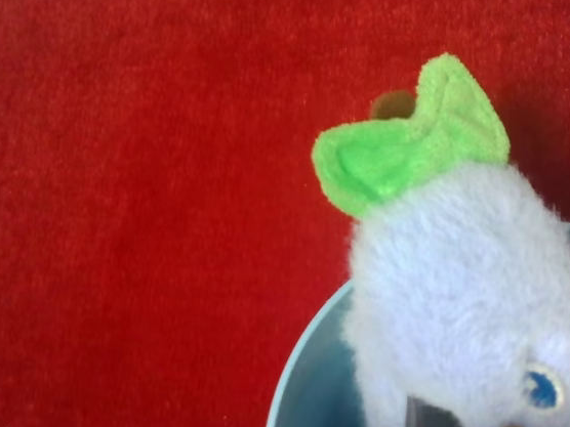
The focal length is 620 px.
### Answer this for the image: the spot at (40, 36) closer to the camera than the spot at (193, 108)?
No

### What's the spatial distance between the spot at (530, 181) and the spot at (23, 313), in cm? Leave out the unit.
20.0

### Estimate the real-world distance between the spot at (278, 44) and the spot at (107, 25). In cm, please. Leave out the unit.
9.5

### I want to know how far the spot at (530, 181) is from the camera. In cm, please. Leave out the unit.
20.7

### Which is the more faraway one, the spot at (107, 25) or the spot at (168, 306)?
spot at (107, 25)

